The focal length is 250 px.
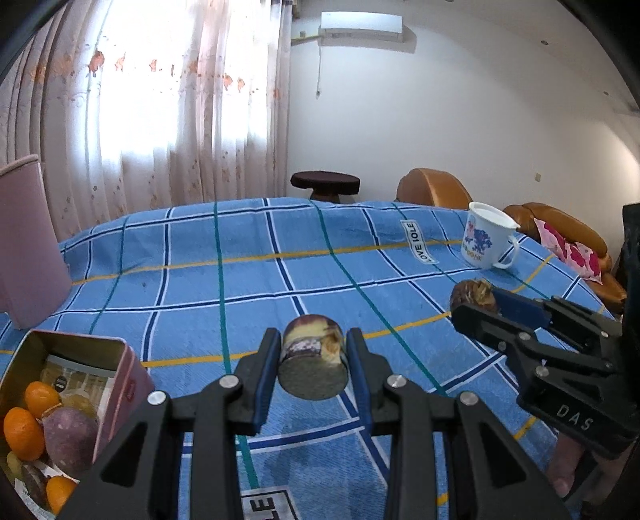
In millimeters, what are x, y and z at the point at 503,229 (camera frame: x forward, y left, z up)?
(308, -313, 73)

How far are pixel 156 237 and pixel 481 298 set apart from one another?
382mm

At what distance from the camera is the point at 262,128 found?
177.5cm

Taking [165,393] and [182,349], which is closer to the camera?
[165,393]

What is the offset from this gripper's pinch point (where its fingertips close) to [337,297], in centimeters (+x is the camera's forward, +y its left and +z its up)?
(14.1, -2.7, 0.9)

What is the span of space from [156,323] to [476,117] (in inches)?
111.84

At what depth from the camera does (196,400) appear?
70 millimetres

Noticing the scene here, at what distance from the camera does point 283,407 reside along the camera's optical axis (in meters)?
0.15

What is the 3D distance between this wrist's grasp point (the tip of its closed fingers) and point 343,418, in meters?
0.07

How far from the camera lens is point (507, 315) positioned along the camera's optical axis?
130mm

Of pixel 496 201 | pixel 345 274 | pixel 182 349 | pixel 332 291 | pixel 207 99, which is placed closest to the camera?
pixel 182 349

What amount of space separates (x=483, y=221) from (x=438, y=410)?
1.236 ft

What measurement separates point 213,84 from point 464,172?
2350mm

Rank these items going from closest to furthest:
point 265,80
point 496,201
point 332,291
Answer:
point 332,291 < point 265,80 < point 496,201

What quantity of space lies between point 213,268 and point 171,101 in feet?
3.97

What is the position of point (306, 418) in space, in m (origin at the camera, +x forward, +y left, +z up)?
(0.149, 0.004, -0.101)

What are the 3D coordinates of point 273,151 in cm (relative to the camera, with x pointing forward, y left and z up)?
(202.7, 36.0, 112.0)

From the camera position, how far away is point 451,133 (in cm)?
184.9

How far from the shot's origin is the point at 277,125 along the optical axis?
6.502ft

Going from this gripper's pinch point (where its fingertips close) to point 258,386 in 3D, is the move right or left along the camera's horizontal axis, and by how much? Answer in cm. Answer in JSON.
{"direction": "left", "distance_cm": 1.8}

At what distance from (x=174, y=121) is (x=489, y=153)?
2.73 metres

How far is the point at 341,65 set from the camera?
177.9cm

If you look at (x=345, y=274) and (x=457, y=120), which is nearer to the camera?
(x=345, y=274)

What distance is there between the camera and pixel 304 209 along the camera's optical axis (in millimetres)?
362

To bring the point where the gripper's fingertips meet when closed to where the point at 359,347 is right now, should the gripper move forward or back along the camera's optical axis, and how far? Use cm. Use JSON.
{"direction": "back", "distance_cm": 3.0}

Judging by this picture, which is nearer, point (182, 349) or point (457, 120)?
point (182, 349)

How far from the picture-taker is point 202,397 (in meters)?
0.07
